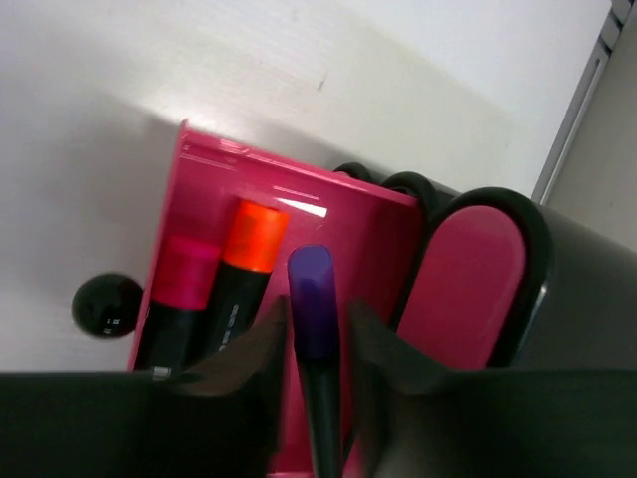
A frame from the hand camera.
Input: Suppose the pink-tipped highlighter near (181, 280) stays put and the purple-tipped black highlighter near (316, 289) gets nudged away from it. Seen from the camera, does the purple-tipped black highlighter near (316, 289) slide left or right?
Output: right
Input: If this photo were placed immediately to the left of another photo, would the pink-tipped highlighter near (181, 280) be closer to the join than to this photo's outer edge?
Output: no
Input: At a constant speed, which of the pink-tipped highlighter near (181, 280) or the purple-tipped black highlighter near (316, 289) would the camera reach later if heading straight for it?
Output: the pink-tipped highlighter
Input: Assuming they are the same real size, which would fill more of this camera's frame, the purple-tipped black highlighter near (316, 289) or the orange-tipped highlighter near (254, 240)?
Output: the purple-tipped black highlighter
